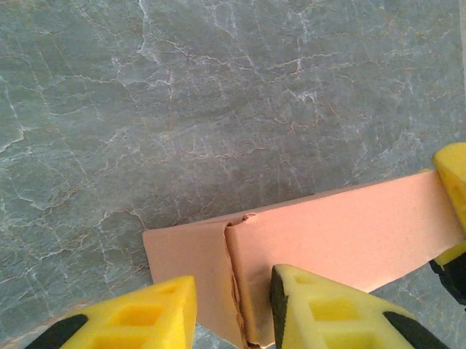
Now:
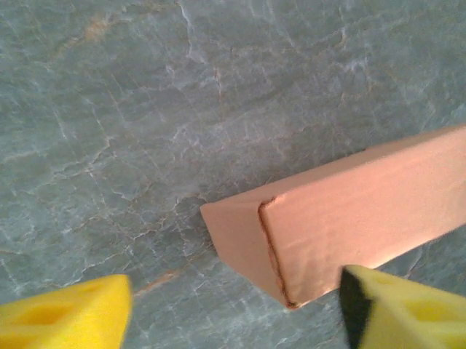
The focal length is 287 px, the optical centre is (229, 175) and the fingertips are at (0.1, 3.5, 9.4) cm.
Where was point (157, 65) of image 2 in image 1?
[101, 53]
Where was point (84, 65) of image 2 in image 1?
[1, 32]
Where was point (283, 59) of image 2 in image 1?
[240, 76]
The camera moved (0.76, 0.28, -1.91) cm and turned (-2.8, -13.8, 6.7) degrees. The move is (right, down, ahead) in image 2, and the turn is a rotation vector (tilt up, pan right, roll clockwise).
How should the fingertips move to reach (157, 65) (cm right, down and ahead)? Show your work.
Same point in image 1: (101, 53)
Lens distortion: small
Corrected for the turn = (101, 53) rotated by (2.8, 13.8, -6.7) degrees = (162, 58)
Disparity in y = 58 - 65 = -7 px, too small to triangulate
Estimated depth ≈ 19.6 cm
Right of the camera = (x - centre x) × depth / focal length = (157 - 229) × 19.6 / 287 = -4.9 cm
Down from the camera = (y - centre y) × depth / focal length = (65 - 175) × 19.6 / 287 = -7.5 cm
Offset = (right, down, depth) - fingertips = (-4.9, -7.5, 19.6) - (0.1, 3.5, 9.4) = (-5.0, -11.0, 10.2) cm
Between the fingers? no
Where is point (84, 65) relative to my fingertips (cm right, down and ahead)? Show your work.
Same point in image 1: (1, 32)
Lens distortion: small
Corrected for the turn = (1, 32) rotated by (2.8, 13.8, -6.7) degrees = (81, 57)
Disparity in y = 57 - 65 = -8 px, too small to triangulate
Estimated depth ≈ 18.1 cm
Right of the camera ≈ -9.3 cm
Down from the camera ≈ -7.0 cm
Offset = (right, down, depth) - fingertips = (-9.3, -7.0, 18.1) - (0.1, 3.5, 9.4) = (-9.4, -10.5, 8.7) cm
Between the fingers? no
